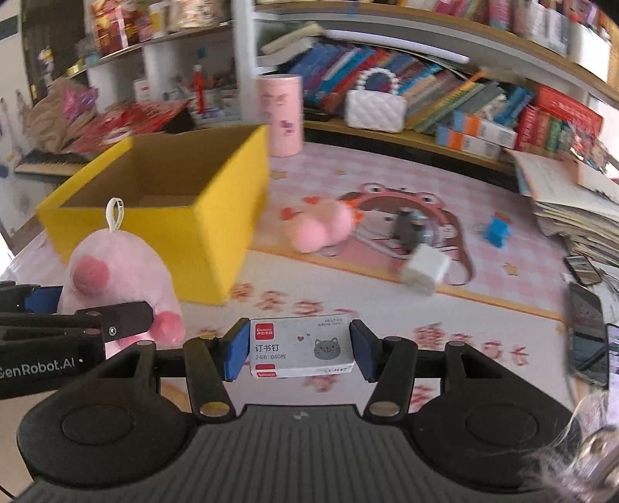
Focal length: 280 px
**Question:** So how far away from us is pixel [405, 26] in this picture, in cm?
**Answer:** 47.2cm

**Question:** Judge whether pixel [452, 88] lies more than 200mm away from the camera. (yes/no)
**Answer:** Yes

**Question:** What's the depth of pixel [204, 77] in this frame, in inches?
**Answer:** 32.0in

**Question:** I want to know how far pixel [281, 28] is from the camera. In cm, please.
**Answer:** 66.3cm

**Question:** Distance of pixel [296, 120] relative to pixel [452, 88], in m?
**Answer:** 0.367m

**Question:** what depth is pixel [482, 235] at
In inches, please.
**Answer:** 14.8in

